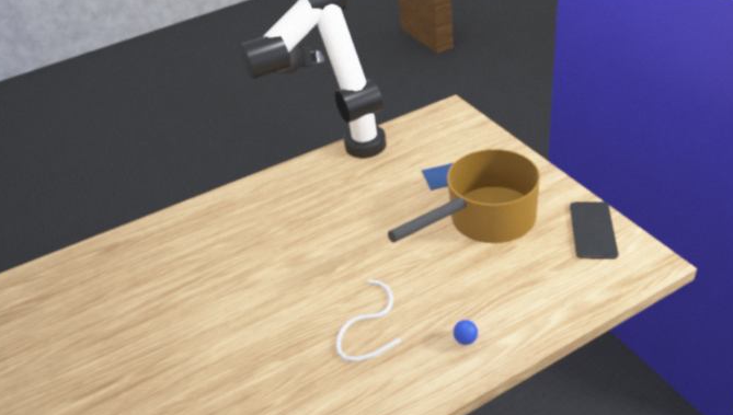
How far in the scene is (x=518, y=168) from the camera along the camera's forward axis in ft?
4.03

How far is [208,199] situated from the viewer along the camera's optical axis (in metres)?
1.39

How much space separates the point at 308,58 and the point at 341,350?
730 millimetres

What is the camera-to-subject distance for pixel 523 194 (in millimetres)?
1256

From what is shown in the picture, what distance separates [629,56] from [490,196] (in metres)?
0.52

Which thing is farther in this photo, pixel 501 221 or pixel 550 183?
pixel 550 183

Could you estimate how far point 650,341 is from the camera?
1805 mm

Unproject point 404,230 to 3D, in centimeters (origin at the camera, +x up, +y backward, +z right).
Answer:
(-3.8, -105.4, 6.4)

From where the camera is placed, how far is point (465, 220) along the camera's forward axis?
1.17 meters

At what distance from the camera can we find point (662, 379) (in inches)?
71.57

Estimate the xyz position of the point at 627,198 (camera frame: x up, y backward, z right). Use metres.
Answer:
(0.023, -1.650, 0.687)

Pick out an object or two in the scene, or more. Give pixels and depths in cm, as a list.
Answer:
- tile [437,176]: 133.9 cm
- pot [485,186]: 128.9 cm
- phone [593,230]: 114.9 cm

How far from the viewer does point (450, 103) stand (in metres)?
1.56

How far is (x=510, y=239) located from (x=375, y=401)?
15.75 inches

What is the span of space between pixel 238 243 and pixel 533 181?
0.58 meters

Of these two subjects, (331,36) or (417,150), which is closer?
(331,36)

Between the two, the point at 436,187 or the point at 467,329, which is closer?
the point at 467,329

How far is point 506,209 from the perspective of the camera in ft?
3.66
